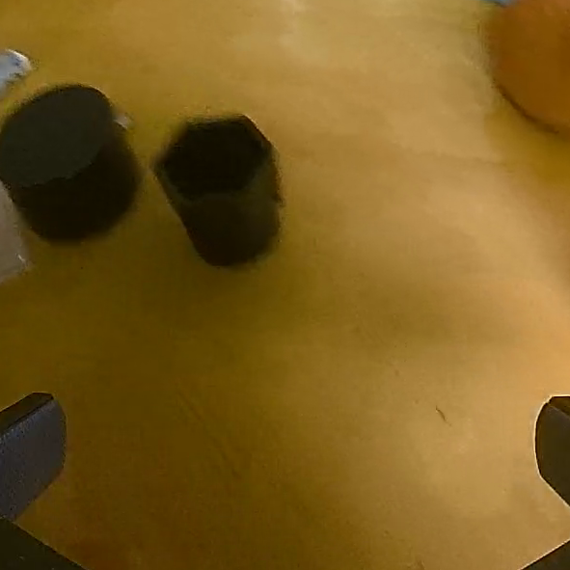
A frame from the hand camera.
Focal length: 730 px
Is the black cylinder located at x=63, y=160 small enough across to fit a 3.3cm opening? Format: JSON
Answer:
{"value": false}
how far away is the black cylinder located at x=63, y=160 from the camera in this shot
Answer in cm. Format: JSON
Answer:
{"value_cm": 28}
